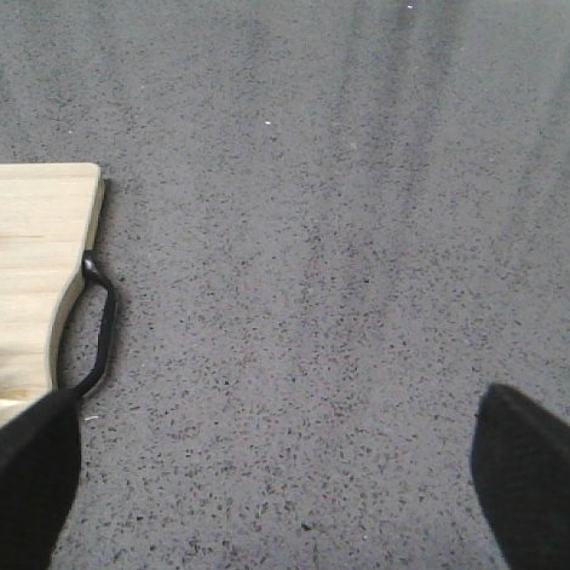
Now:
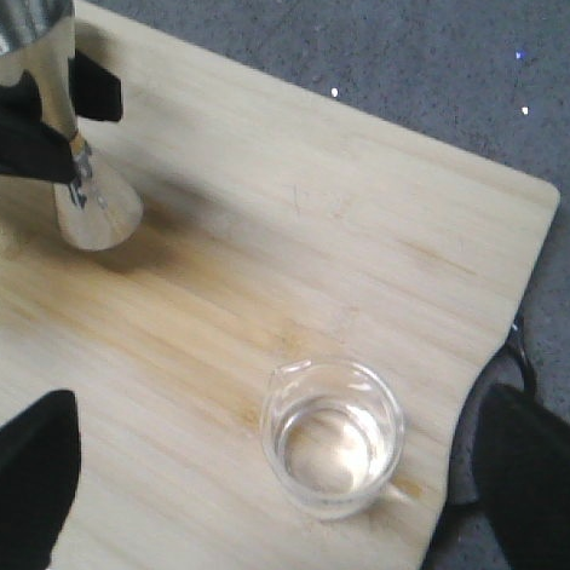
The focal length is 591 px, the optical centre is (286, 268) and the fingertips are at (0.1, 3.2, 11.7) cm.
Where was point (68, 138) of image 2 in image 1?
out of view
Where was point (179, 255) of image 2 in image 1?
out of view
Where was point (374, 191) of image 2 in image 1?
out of view
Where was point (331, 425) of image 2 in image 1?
out of view
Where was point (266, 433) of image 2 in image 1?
out of view
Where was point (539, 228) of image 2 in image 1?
[88, 191]
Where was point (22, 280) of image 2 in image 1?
out of view
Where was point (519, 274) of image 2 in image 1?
[80, 223]
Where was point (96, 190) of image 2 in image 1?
out of view
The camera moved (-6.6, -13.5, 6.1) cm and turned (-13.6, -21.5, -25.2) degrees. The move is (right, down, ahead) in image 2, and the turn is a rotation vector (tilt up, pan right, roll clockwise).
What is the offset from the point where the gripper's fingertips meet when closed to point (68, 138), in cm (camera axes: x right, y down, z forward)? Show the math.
Same point in image 1: out of view, so can't triangulate
Depth ≈ 22.3 cm
Right of the camera = (x − centre x) × depth ÷ focal length = (68 − 286) × 22.3 ÷ 591 = -8.2 cm
Down from the camera = (y − centre y) × depth ÷ focal length = (138 − 268) × 22.3 ÷ 591 = -4.9 cm
From the fingertips = (right, down, depth) − fingertips = (-8.2, -4.9, 22.3) − (0.1, 3.2, 11.7) = (-8.3, -8.1, 10.6) cm
If I closed now, would that point be between the fingertips? no
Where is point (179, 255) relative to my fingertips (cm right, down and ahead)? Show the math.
Same point in image 1: out of view, so can't triangulate
Depth ≈ 30.3 cm
Right of the camera = (x − centre x) × depth ÷ focal length = (179 − 286) × 30.3 ÷ 591 = -5.5 cm
Down from the camera = (y − centre y) × depth ÷ focal length = (255 − 268) × 30.3 ÷ 591 = -0.7 cm
From the fingertips = (right, down, depth) − fingertips = (-5.5, -0.7, 30.3) − (0.1, 3.2, 11.7) = (-5.6, -3.9, 18.6) cm
If I closed now, would that point be between the fingertips? no
